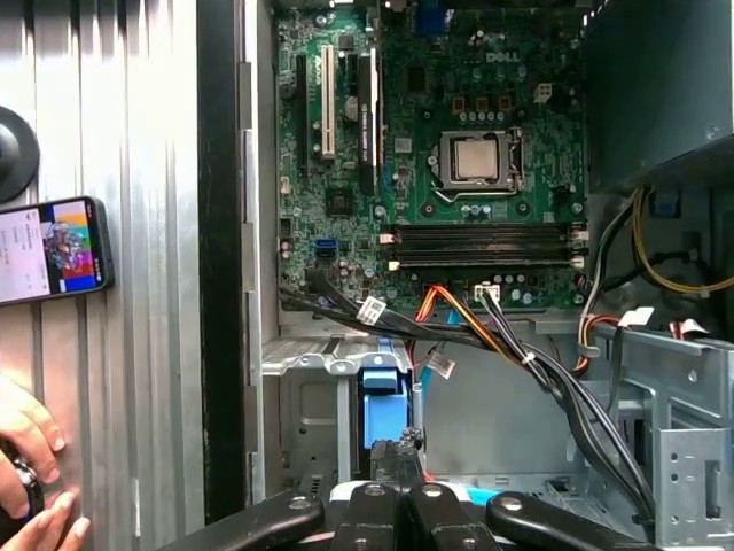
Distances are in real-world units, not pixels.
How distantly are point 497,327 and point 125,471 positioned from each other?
333mm

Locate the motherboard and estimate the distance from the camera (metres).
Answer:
(459, 149), 0.357 metres

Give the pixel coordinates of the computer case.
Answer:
(219, 230)

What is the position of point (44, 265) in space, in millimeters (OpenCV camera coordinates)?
(-267, -12, 371)

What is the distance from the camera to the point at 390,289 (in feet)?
1.17

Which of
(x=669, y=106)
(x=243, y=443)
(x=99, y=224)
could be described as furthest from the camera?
(x=99, y=224)

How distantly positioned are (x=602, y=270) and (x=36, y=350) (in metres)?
0.48

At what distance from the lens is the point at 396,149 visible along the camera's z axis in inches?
14.30

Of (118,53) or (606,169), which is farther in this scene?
(118,53)

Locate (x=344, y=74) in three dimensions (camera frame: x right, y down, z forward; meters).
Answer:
(-0.018, -0.164, 0.359)

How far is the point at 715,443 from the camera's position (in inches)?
8.46

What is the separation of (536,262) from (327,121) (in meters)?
0.20

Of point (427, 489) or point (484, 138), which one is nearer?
point (427, 489)

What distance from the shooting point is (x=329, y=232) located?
1.189ft

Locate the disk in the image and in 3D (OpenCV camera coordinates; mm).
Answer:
(385,396), at (9, 57, 223)

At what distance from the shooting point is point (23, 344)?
38.4cm

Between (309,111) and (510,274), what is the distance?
0.673 ft

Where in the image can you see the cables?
[459,340]

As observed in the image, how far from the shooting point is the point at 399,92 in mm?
363

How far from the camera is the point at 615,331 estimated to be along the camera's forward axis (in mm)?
307

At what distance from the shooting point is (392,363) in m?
0.22
